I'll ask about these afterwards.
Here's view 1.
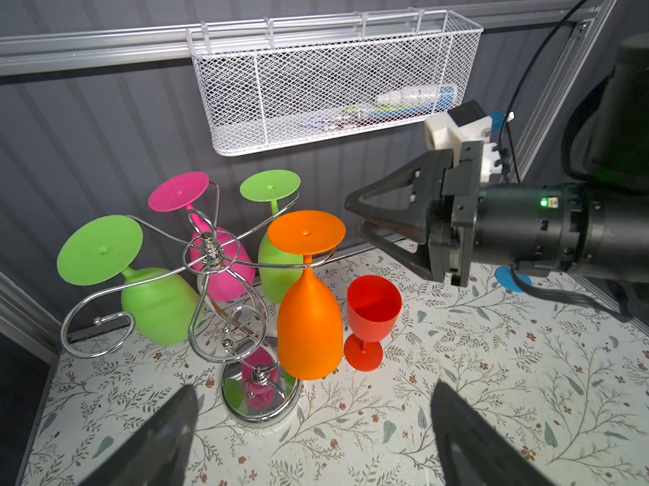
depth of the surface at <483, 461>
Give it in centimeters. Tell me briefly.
Maybe 6.8 centimetres.
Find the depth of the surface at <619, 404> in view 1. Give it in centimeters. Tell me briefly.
The camera is 48.0 centimetres from the surface at <619, 404> in view 1.
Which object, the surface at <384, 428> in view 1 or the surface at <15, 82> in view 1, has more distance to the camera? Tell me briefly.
The surface at <384, 428> in view 1 sits farther back.
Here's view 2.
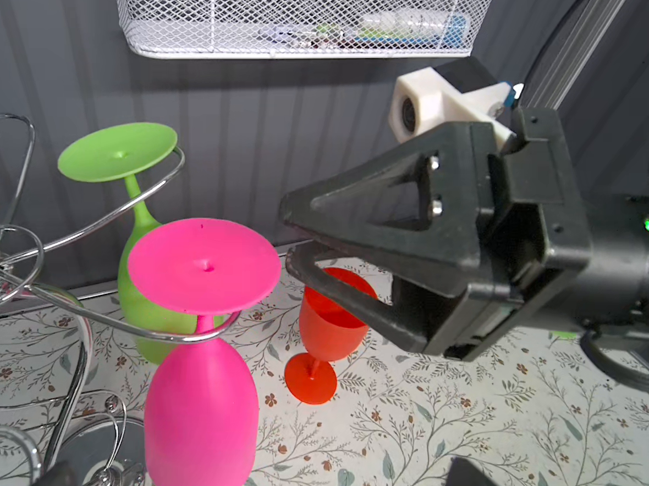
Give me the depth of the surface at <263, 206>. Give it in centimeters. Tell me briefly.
Looks like 65.0 centimetres.
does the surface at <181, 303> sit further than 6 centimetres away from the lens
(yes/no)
yes
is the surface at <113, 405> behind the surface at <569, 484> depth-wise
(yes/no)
no
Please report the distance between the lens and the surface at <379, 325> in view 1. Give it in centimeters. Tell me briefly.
I'd estimate 40.0 centimetres.
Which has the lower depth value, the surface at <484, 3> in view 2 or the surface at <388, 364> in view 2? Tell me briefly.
The surface at <484, 3> in view 2 is the nearer one.
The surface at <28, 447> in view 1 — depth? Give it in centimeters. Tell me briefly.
Around 42.0 centimetres.
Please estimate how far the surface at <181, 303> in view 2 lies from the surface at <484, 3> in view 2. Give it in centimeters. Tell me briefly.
Around 48.5 centimetres, point to point.
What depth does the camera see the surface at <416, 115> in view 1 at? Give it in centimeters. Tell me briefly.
It's 42.4 centimetres away.
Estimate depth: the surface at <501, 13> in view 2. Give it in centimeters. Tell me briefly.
65.3 centimetres.
